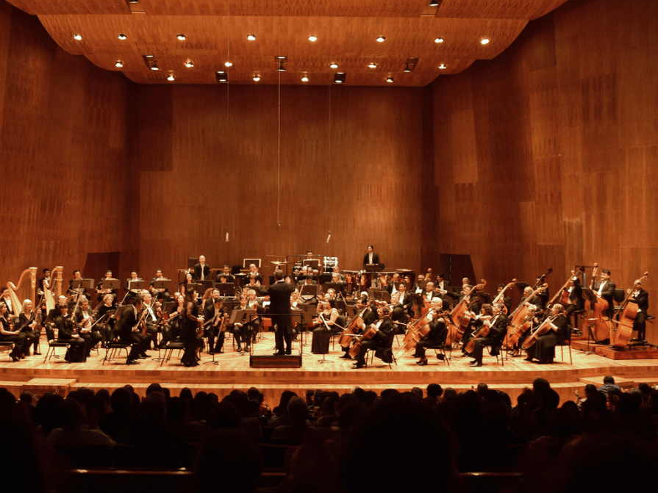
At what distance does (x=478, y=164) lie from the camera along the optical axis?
16864mm

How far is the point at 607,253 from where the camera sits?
12.5 m

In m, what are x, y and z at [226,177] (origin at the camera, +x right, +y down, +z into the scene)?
(-3.07, -2.07, 18.98)

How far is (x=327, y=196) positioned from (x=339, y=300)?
763cm

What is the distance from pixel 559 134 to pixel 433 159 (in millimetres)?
6123

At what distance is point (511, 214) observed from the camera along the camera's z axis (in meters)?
15.6

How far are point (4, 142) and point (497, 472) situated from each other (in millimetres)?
13316

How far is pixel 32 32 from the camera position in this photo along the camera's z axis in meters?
13.9

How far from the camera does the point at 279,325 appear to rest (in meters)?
10.3

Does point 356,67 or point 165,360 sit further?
point 356,67

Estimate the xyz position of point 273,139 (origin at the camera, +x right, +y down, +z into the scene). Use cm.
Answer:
(-166, -320, 1905)

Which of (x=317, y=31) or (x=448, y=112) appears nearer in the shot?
(x=317, y=31)

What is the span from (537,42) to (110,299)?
1033cm

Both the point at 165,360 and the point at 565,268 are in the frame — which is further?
the point at 565,268

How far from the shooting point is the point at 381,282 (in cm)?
1461

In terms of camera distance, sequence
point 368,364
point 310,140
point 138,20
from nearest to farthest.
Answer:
point 368,364 < point 138,20 < point 310,140

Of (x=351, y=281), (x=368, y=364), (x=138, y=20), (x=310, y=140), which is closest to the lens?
(x=368, y=364)

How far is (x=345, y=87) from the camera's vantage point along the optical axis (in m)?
19.2

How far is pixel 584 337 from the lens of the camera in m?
12.5

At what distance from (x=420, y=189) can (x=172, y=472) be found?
17.5 metres

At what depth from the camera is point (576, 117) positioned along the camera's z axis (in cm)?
1293

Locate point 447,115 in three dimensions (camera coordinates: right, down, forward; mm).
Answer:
(3380, -3738, 18292)

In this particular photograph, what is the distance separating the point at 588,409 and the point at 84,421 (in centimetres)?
345
